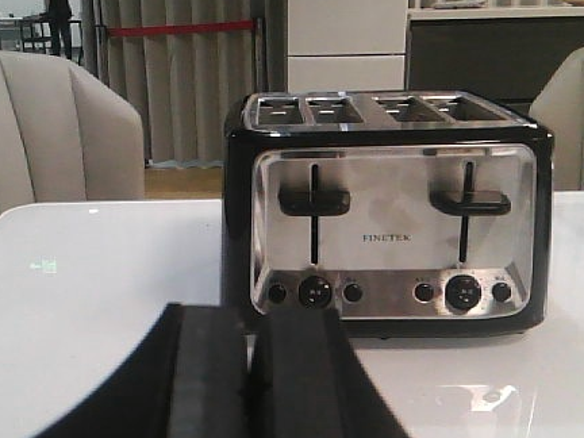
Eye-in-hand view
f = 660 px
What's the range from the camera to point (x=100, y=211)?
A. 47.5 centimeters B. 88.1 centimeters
B.
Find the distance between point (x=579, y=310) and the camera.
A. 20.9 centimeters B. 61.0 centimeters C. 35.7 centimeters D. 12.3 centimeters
B.
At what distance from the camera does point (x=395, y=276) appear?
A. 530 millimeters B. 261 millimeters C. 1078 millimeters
A.
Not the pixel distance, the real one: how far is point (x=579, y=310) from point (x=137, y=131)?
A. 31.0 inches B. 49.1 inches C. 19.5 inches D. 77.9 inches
B.
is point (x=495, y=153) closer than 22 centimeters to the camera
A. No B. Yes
A.
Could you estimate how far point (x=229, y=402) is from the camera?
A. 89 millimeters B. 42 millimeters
A.
